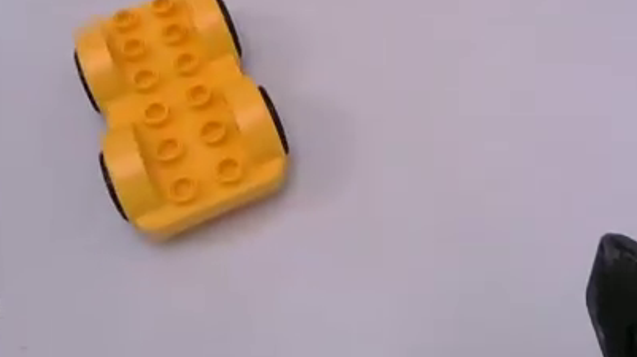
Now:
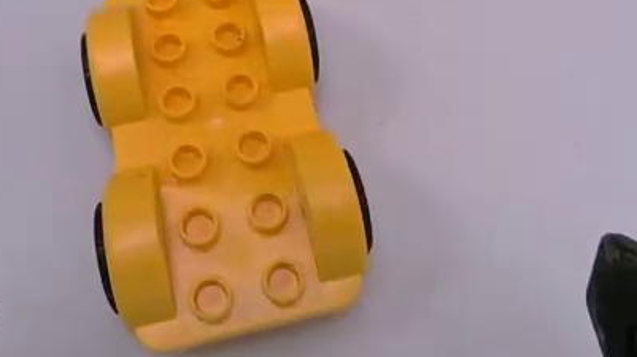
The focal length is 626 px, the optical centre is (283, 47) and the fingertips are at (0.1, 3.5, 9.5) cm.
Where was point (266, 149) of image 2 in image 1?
[207, 96]
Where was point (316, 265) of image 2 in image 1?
[249, 157]
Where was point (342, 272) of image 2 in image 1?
[267, 157]
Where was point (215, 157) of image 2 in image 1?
[173, 107]
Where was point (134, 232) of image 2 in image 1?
[126, 161]
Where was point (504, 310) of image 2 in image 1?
[394, 177]
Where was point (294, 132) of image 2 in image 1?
[224, 81]
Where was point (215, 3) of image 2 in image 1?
[161, 14]
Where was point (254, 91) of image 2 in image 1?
[195, 62]
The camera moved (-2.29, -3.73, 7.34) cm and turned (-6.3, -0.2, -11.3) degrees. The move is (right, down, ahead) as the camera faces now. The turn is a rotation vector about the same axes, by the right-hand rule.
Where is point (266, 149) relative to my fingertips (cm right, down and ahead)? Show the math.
Match in image 1: (207, 96)
Lens distortion: small
Without the rotation = (207, 96) rotated by (6.3, 0.2, 11.3) degrees = (208, 12)
Disparity in y = 12 - 149 = -137 px
Pixels from centre = 12 - 47 = -35 px
Depth = (focal length * move down - pixels from centre * move ahead) / disparity = (626 * (-3.73) - (-35) * 7.34) / (-137) = (-2334.98 - (-256.9)) / (-137) = -2078.08 / (-137) = 15.2 cm
Right of the camera = (x - centre x) * depth / focal length = (266 - 283) * 15.2 / 626 = -0.4 cm
Down from the camera = (y - centre y) * depth / focal length = (149 - 47) * 15.2 / 626 = 2.5 cm
From the fingertips = (right, down, depth) - fingertips = (-0.4, 2.5, 15.2) - (0.1, 3.5, 9.5) = (-0.5, -1.0, 5.7) cm
Between the fingers? no
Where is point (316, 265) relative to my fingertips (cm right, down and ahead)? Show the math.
Match in image 1: (249, 157)
Lens distortion: small
Without the rotation = (249, 157) rotated by (6.3, 0.2, 11.3) degrees = (238, 79)
Disparity in y = 79 - 265 = -186 px
Pixels from centre = 79 - 47 = 32 px
Depth = (focal length * move down - pixels from centre * move ahead) / disparity = (626 * (-3.73) - 32 * 7.34) / (-186) = (-2334.98 - 234.88) / (-186) = -2569.86 / (-186) = 13.8 cm
Right of the camera = (x - centre x) * depth / focal length = (316 - 283) * 13.8 / 626 = 0.7 cm
Down from the camera = (y - centre y) * depth / focal length = (265 - 47) * 13.8 / 626 = 4.8 cm
From the fingertips = (right, down, depth) - fingertips = (0.7, 4.8, 13.8) - (0.1, 3.5, 9.5) = (0.6, 1.3, 4.3) cm
Between the fingers? no
